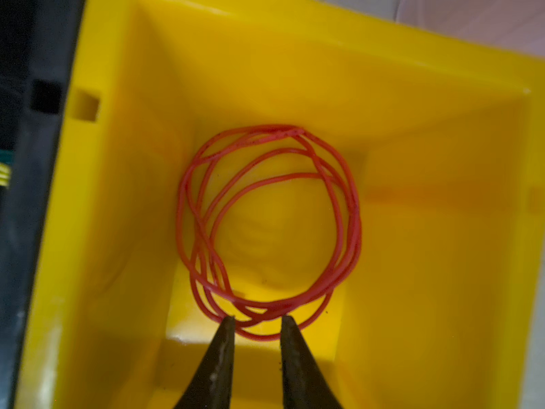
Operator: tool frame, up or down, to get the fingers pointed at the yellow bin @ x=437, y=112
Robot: up
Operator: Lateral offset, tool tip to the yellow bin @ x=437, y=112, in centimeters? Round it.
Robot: right: 6
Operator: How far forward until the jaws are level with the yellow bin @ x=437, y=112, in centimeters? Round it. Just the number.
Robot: 2
